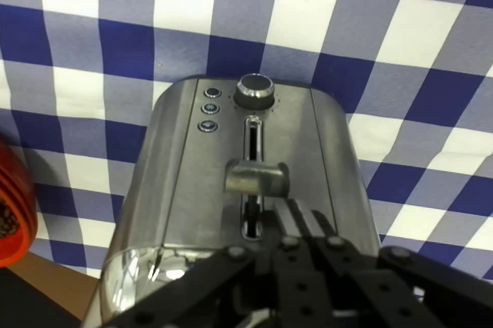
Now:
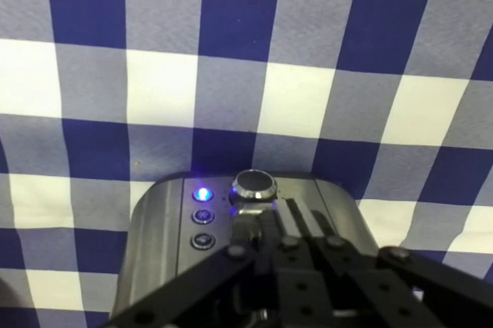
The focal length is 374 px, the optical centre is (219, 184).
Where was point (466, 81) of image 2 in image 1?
[460, 6]
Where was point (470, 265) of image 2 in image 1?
[446, 183]
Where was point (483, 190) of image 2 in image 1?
[465, 113]
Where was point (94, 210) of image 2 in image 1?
[122, 104]
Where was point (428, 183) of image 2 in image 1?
[416, 103]
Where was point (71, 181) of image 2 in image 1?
[104, 77]
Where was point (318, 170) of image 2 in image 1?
[317, 82]
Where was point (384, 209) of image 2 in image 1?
[372, 124]
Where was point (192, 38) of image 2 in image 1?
out of view
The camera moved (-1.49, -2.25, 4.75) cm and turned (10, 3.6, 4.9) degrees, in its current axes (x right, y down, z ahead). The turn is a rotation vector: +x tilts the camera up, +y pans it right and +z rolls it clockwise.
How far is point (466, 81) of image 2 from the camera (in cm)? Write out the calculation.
Same point in image 1: (460, 6)
Lens distortion: small
Without the rotation = (460, 6) rotated by (-10, -3.6, -4.9) degrees = (402, 69)
Shift in x = 402 − 466 = -64 px
Pixels from centre = 402 − 219 = 183 px
Depth = (focal length × move right − pixels from centre × move ahead) / shift = (374 × (-1.49) − 183 × 4.75) / (-64) = (-557.26 − 869.25) / (-64) = -1426.51 / (-64) = 22.3 cm
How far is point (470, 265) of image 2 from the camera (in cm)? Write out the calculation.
Same point in image 1: (446, 183)
Lens distortion: small
Without the rotation = (446, 183) rotated by (-10, -3.6, -4.9) degrees = (419, 230)
Shift in x = 419 − 470 = -51 px
Pixels from centre = 419 − 219 = 200 px
Depth = (focal length × move right − pixels from centre × move ahead) / shift = (374 × (-1.49) − 200 × 4.75) / (-51) = (-557.26 − 950) / (-51) = -1507.26 / (-51) = 29.6 cm
